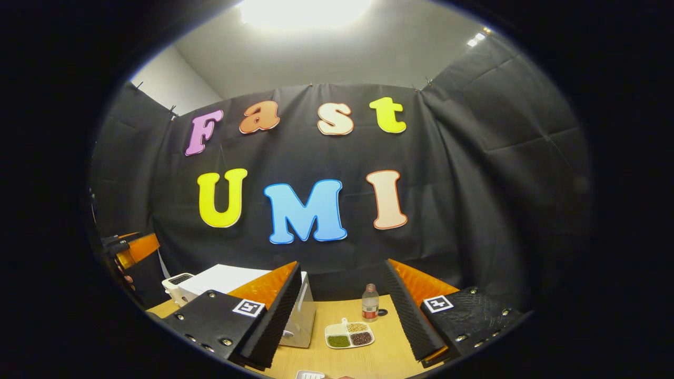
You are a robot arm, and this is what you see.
**Tell me how far into the scene the microwave at pixel [221, 278] sits, measured from the camera. Answer in a sentence.**
The camera sees the microwave at pixel [221, 278] at a depth of 16.0 inches.

**Report the point-to-point distance between the spot at [379, 130] and the microwave at pixel [221, 278]. Answer in a sentence.**
The real-world distance between the spot at [379, 130] and the microwave at pixel [221, 278] is approximately 40.6 inches.

**Find the real distance, not the image one, between the spot at [425, 245] and the spot at [375, 226]. Answer in a sentence.**
A string stretched from the spot at [425, 245] to the spot at [375, 226] would measure 11.3 inches.

**distance camera the spot at [395, 251]
Answer in a sentence.**
From the lens, the spot at [395, 251] is about 28.7 inches away.

